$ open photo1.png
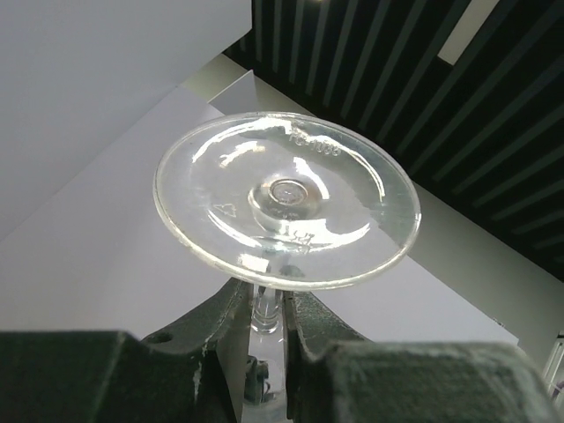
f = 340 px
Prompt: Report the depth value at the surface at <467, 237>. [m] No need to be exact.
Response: ~2.34 m

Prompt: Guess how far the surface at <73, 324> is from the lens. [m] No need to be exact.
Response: ~0.67 m

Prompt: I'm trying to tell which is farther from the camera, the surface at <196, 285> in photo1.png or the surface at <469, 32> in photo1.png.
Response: the surface at <469, 32> in photo1.png

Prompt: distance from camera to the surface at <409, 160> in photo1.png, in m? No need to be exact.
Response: ~2.36 m

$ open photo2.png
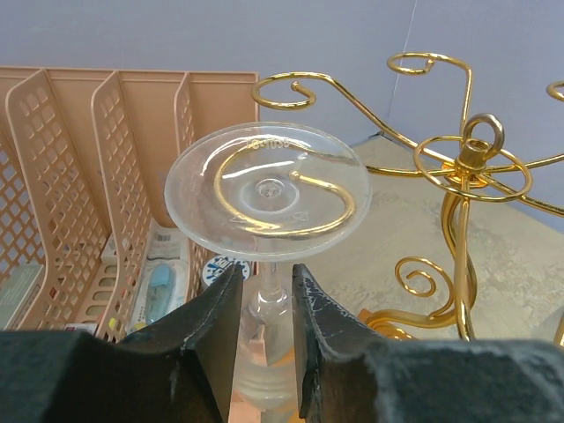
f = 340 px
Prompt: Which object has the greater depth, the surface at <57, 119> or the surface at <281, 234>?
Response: the surface at <57, 119>

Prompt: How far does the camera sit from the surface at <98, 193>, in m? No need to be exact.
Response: ~0.49 m

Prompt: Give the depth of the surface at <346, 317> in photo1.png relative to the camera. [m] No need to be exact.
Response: ~0.73 m

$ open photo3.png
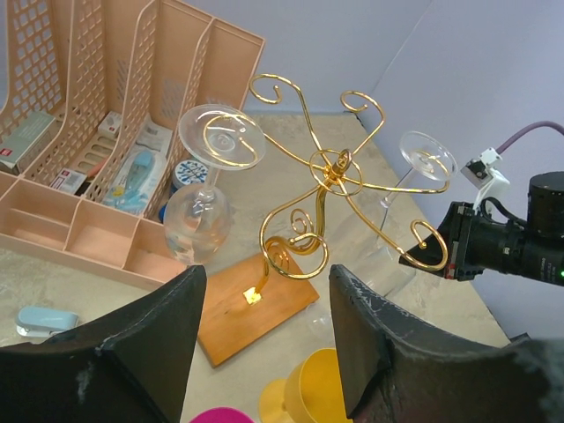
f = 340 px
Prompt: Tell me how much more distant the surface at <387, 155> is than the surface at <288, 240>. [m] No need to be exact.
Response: ~0.57 m

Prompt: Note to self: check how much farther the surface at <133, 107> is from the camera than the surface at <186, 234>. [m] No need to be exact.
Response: ~0.20 m

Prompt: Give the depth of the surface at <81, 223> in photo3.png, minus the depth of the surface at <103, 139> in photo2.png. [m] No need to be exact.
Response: 0.13 m

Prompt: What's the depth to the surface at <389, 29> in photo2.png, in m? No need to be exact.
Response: ~0.74 m

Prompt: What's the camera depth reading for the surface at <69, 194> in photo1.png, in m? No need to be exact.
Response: ~0.76 m

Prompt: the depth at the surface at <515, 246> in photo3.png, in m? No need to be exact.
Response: ~0.38 m

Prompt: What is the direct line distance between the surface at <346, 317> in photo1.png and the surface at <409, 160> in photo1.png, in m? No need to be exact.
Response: ~1.88 m

